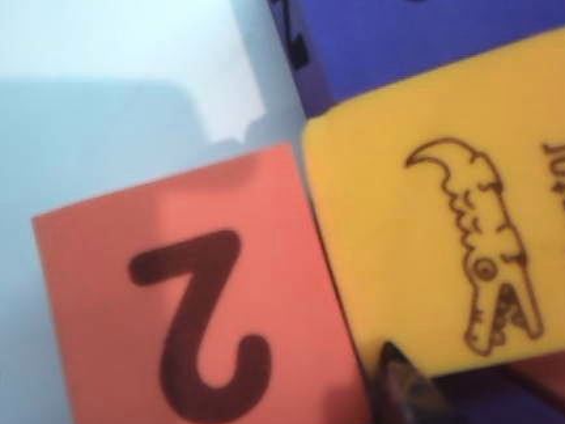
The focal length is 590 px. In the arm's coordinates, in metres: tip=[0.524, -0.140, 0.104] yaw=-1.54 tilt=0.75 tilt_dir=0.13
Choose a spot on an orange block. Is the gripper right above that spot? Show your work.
Orange block: pixel (200, 323)
Spot straight below the gripper: (190, 356)
Gap right in the image ~ 0.001 m
Gap up in the image ~ 0.005 m
Image right, in the arm's axes = (cos(yaw), sin(yaw)) = (cos(-1.54), sin(-1.54)) = (0.031, -1.000)
Image up, in the arm's axes = (-sin(yaw), cos(yaw)) = (1.000, 0.031)
Move = gap right * image right + gap up * image up = 0.001 * (0.031, -1.000) + 0.005 * (1.000, 0.031) = (0.005, -0.001) m
Target = tip + move = (0.524, -0.140) + (0.005, -0.001) = (0.529, -0.141) m
Distance to move = sqrt(0.005**2 + (-0.001)**2) = 0.005 m
Lined up (within 0.02 m)? 0.005 < 0.02, so yes
